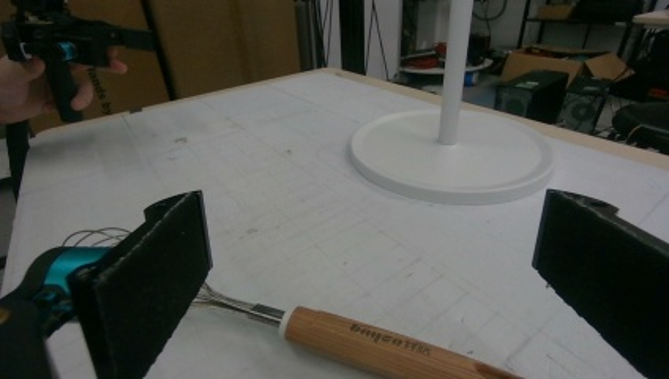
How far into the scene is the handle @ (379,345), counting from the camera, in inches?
6.4 inches.

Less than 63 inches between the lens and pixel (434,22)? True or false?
False.

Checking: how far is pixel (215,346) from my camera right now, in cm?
18.9 centimetres.

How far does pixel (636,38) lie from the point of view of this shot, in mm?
2166 millimetres.

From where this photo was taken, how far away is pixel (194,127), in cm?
48.5 centimetres.

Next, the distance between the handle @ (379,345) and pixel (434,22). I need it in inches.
127.5 inches.

